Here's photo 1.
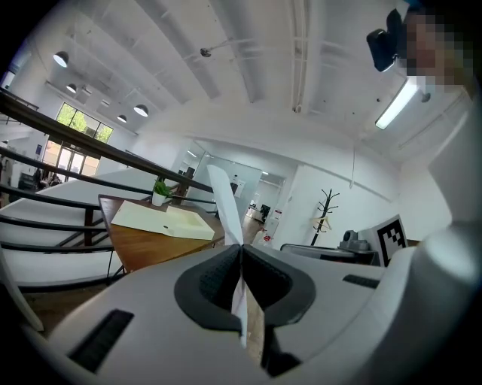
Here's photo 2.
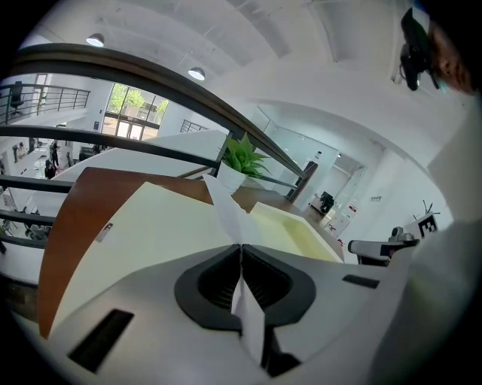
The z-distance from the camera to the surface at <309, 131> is 3.1 m.
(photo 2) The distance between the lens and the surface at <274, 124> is 4.0 m.
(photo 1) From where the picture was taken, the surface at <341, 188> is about 1.8 m away.
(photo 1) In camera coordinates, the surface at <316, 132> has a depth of 2.1 m.
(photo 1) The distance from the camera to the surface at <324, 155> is 1.9 m.
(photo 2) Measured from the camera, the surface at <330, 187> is 3.4 m away.
